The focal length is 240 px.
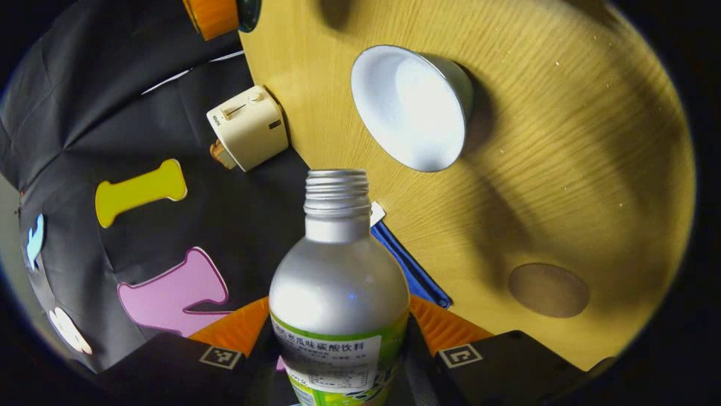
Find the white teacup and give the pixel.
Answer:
(410,107)

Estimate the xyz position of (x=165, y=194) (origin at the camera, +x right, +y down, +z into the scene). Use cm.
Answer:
(-47.4, -1.5, 43.7)

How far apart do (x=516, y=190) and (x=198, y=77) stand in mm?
761

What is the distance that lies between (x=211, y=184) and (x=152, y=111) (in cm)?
39.5

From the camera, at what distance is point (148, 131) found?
0.490m

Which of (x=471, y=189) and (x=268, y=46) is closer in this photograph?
(x=471, y=189)

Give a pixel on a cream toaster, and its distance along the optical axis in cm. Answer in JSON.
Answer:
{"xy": [247, 128], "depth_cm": 44.7}

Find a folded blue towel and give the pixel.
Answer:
(414, 271)

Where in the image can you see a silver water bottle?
(338, 282)

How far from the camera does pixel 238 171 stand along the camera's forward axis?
518 millimetres

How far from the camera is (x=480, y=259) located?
0.788 feet

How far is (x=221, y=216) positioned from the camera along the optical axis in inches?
17.86

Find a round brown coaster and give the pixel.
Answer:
[548,289]

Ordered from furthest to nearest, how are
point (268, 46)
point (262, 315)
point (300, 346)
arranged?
point (268, 46)
point (262, 315)
point (300, 346)

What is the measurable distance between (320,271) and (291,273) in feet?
0.043

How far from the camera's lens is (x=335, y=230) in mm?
90

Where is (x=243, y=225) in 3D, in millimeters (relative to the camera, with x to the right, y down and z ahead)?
(-248, 58, 463)

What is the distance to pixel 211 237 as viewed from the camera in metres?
0.428

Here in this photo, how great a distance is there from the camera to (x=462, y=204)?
214 mm

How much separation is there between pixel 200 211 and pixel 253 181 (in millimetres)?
152

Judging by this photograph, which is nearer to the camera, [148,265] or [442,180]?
[442,180]

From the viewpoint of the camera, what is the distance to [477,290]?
11.05 inches
